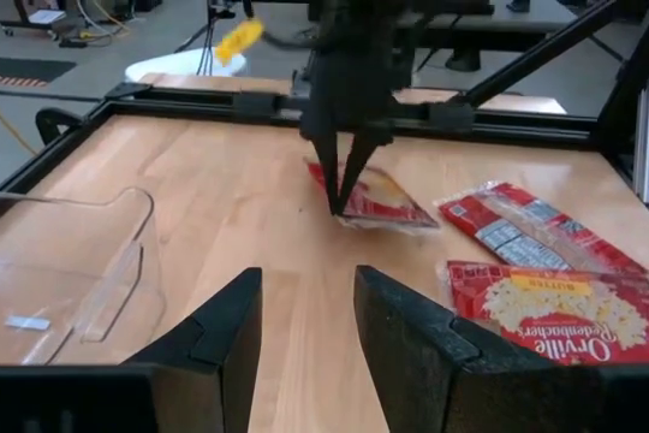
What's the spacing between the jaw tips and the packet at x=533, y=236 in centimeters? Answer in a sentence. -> I estimate 36.4 centimeters.
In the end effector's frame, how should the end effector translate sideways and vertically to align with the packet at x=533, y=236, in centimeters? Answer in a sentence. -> Shift 24.4 centimeters to the right and 8.9 centimeters down.
